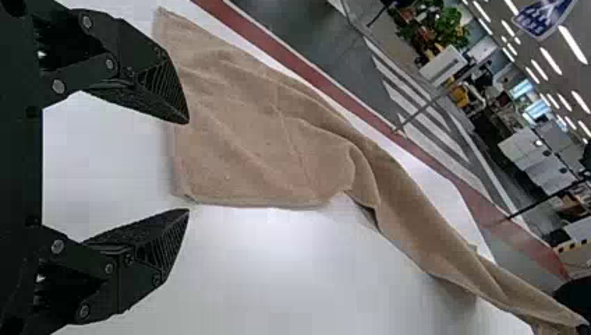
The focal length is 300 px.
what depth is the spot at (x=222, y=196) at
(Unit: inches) 12.1 in
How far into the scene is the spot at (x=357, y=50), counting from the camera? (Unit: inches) 196.3 in
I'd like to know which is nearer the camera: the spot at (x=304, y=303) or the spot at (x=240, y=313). The spot at (x=240, y=313)
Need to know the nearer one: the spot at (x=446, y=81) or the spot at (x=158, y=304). The spot at (x=158, y=304)
